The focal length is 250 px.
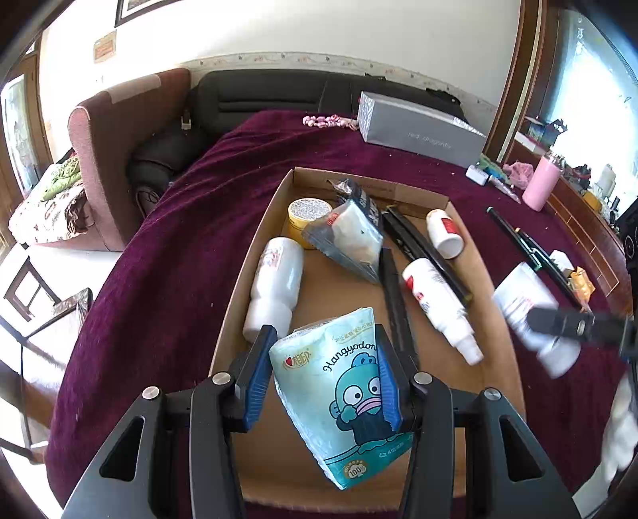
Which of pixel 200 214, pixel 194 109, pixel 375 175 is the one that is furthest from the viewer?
pixel 194 109

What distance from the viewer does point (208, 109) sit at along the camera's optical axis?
1.122 meters

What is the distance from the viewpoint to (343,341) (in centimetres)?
10.2

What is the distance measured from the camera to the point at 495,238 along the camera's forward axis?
0.988 ft

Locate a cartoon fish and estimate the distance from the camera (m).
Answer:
(343,395), 0.091 m

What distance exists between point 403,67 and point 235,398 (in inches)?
73.09

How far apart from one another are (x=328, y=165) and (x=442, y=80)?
1649mm

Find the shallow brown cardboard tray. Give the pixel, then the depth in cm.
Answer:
(255, 248), 17.8 cm

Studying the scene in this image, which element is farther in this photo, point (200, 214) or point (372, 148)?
point (372, 148)

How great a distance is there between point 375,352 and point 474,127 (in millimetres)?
2082

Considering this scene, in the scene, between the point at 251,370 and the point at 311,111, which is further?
the point at 311,111

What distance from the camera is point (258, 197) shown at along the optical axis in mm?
275

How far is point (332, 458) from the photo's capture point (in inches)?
3.13

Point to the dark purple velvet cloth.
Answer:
(168,248)

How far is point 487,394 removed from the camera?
63mm

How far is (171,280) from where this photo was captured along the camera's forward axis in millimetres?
181

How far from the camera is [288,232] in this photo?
0.767 ft

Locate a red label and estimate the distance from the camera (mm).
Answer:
(449,227), 231 mm

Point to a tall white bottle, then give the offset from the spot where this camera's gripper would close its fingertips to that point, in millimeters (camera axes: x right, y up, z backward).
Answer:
(275,284), offset (-28, 25, -28)

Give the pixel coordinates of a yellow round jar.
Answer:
(307,218)

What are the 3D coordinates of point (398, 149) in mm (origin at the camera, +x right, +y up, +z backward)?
(168, 257, -461)

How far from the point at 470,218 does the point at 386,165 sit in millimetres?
170

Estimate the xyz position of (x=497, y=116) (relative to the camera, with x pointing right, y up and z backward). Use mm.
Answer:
(1237, 1064, -1111)
